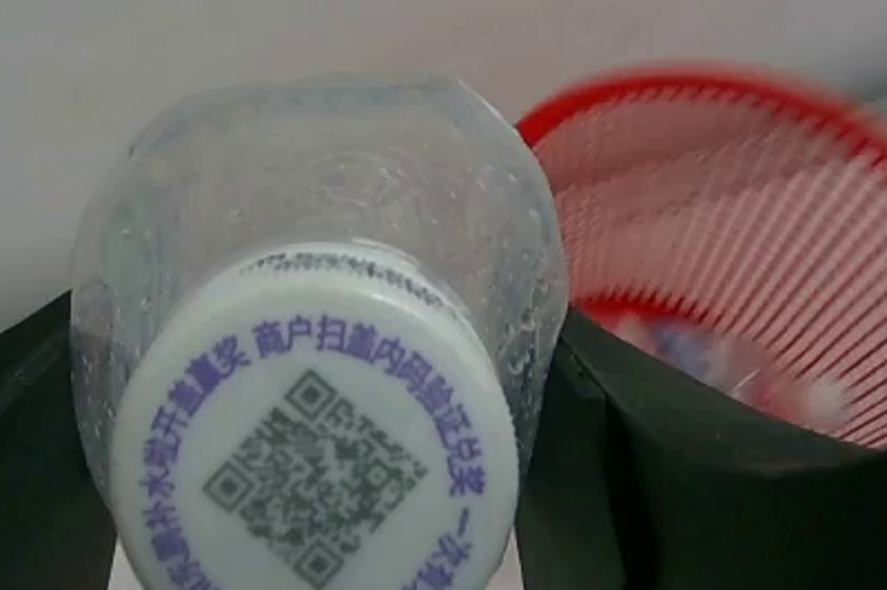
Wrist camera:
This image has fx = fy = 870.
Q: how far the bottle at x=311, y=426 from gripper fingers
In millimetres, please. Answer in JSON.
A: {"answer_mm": 74}
